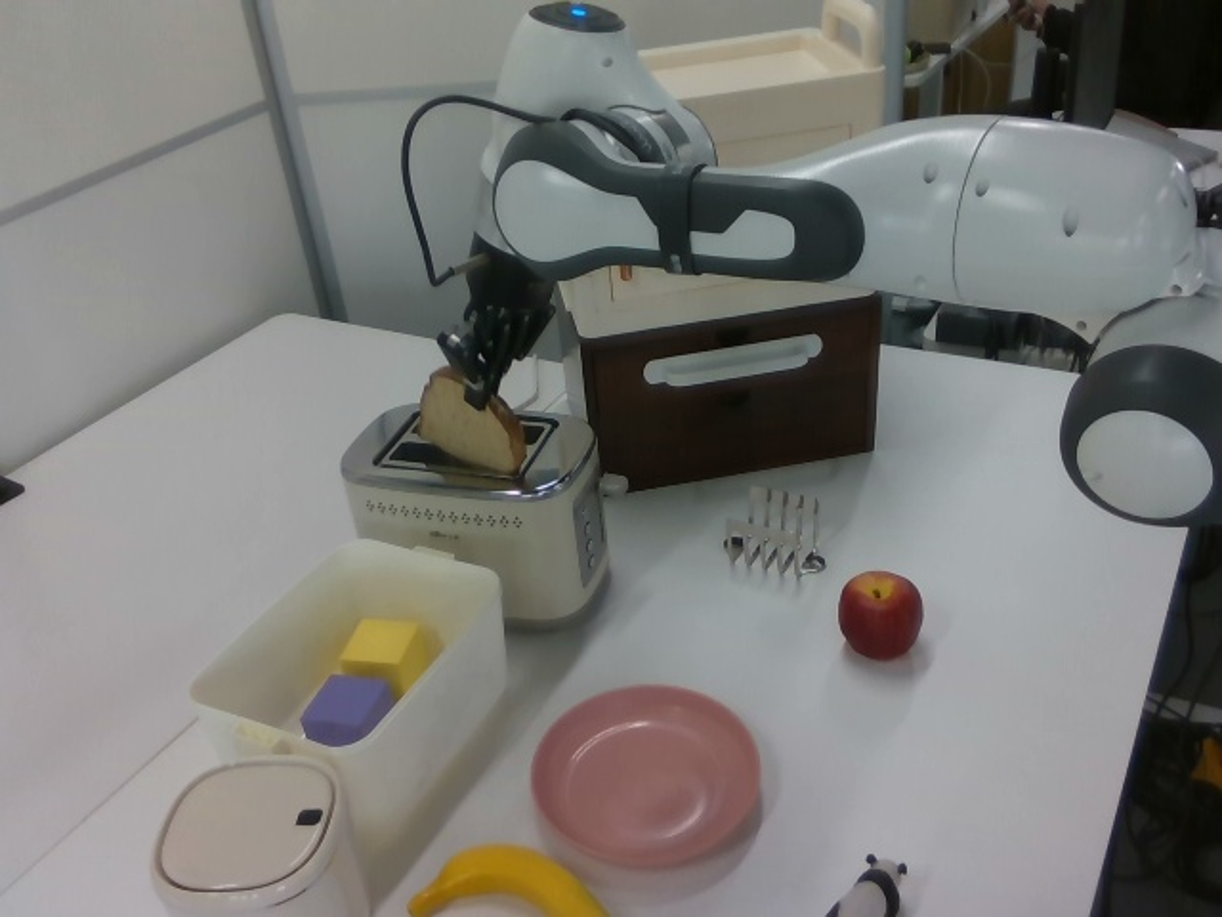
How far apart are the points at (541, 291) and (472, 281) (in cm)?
5.7
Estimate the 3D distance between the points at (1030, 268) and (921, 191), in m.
0.075
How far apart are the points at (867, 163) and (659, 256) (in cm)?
13.8
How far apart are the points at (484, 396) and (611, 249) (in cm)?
32.2
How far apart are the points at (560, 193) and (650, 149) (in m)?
0.083
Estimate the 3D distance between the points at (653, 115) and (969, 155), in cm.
23.9
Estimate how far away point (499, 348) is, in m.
0.989
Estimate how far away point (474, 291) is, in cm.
94.8
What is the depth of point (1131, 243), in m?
0.611
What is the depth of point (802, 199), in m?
0.671
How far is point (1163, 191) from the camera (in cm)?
61.1
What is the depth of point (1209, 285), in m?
0.640
